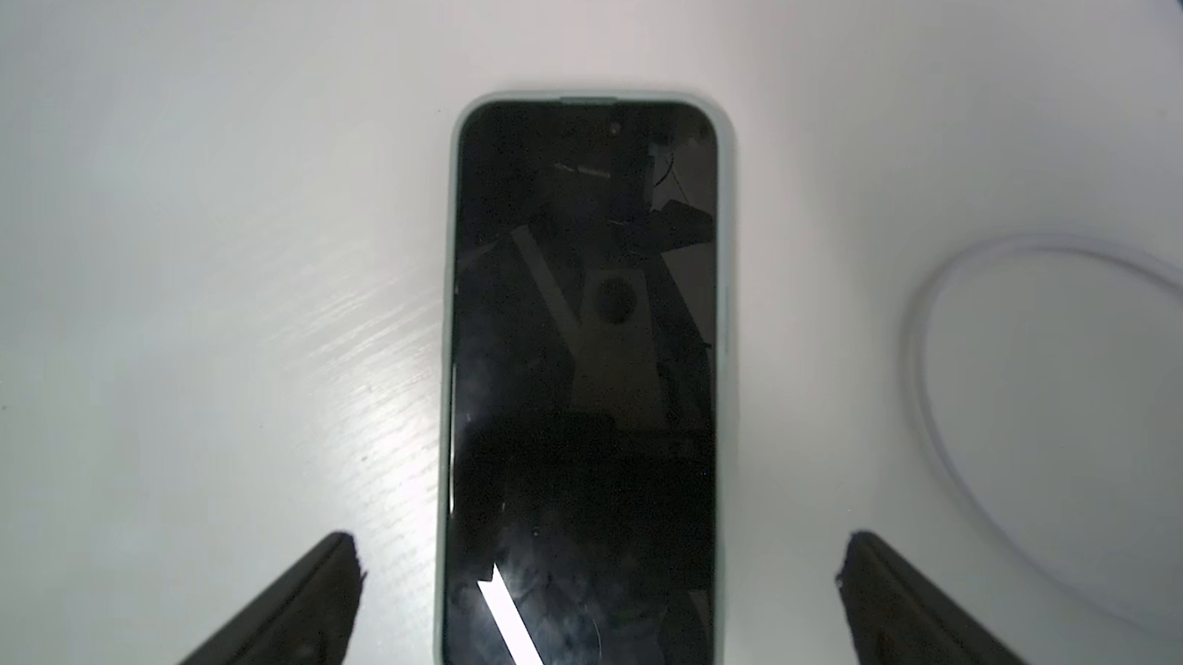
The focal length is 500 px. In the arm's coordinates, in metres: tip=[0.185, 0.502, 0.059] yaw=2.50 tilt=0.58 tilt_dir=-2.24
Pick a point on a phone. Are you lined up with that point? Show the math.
Phone: pixel (586, 404)
Where the gripper would land: (600, 503)
Error right in the image: about -0.003 m
Error up in the image: about 0.023 m
Image right, in the arm's axes = (cos(yaw), sin(yaw)) = (cos(2.50), sin(2.50)) = (-0.801, 0.598)
Image up, in the arm's axes = (-sin(yaw), cos(yaw)) = (-0.598, -0.801)
Move = error right * image right + error up * image up = -0.003 * (-0.801, 0.598) + 0.023 * (-0.598, -0.801) = (-0.011, -0.020) m
Target = tip + move = (0.185, 0.502) + (-0.011, -0.020) = (0.174, 0.482) m
Distance to move = sqrt((-0.011)^2 + (-0.020)^2) = 0.023 m
Lined up (within 0.02 m)? 0.023 >= 0.02, so no
